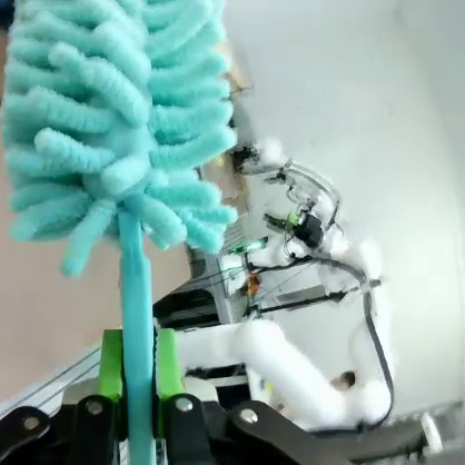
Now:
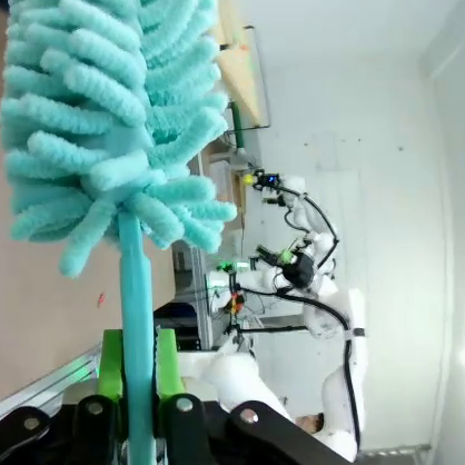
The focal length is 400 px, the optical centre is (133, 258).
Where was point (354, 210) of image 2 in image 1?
[353, 178]
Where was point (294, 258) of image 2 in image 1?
[301, 219]
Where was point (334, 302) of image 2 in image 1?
[347, 257]
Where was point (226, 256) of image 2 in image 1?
[235, 240]
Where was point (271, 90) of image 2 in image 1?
[254, 72]
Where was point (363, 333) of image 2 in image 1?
[380, 283]
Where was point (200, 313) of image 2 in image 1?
[217, 296]
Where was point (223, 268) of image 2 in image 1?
[234, 251]
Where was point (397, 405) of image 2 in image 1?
[424, 365]
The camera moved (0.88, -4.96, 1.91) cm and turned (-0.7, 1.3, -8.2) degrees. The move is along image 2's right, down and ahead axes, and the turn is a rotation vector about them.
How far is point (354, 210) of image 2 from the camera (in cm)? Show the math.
Same point in image 1: (353, 178)
Lens distortion: too large to triangulate
Estimated depth ≈ 366.3 cm
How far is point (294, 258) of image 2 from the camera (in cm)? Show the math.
Same point in image 1: (301, 219)
Lens distortion: too large to triangulate
Estimated depth ≈ 105.5 cm
